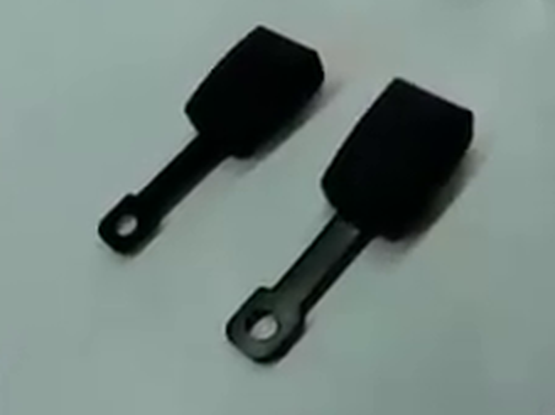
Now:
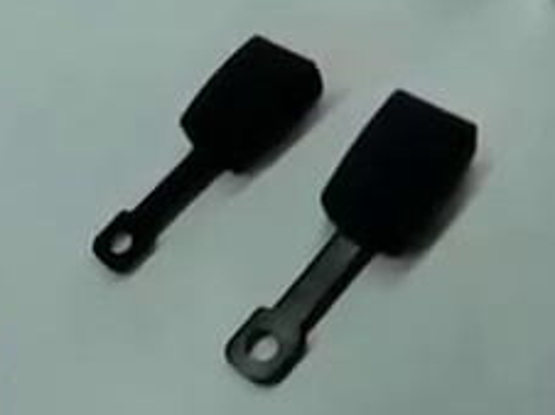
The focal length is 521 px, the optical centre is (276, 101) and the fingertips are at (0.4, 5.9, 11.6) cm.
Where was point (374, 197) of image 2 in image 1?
[372, 182]
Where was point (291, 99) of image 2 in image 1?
[293, 87]
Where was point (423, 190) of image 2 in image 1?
[421, 175]
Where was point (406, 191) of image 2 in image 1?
[404, 176]
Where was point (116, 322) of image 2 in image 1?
[121, 304]
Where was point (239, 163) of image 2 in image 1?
[242, 149]
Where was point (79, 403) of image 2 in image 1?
[83, 385]
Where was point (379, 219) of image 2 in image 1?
[377, 203]
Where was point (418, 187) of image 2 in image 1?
[416, 173]
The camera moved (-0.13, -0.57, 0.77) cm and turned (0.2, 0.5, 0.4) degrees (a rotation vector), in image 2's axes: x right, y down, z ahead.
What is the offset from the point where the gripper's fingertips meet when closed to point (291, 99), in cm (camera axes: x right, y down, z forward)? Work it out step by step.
Match in image 1: (293, 87)
Lens distortion: small
With the camera's turn undone = (293, 87) rotated by (-0.2, -0.5, -0.4) degrees = (288, 89)
Parallax in y = 89 - 99 = -10 px
Pixels from centre = 89 - 101 = -12 px
Depth = (focal length · move down - pixels from centre · move ahead) / parallax = (521 · (-0.57) - (-12) · 0.77) / (-10) = (-296.97 - (-9.24)) / (-10) = -287.73 / (-10) = 28.8 cm
Right of the camera = (x - centre x) · depth / focal length = (291 - 276) · 28.8 / 521 = 0.8 cm
Down from the camera = (y - centre y) · depth / focal length = (99 - 101) · 28.8 / 521 = -0.1 cm
From the fingertips = (right, down, depth) - fingertips = (0.8, -0.1, 28.8) - (0.4, 5.9, 11.6) = (0.4, -6.0, 17.2) cm
Would the fingertips close on that exact spot? no
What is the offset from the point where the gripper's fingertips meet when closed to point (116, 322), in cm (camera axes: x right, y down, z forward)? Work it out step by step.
Match in image 1: (121, 304)
Lens distortion: too large to triangulate
Depth ≈ 23.7 cm
Right of the camera ≈ -8.0 cm
Down from the camera ≈ 11.1 cm
From the fingertips = (right, down, depth) - fingertips = (-8.0, 11.1, 23.7) - (0.4, 5.9, 11.6) = (-8.4, 5.2, 12.1) cm
Would the fingertips close on that exact spot? no
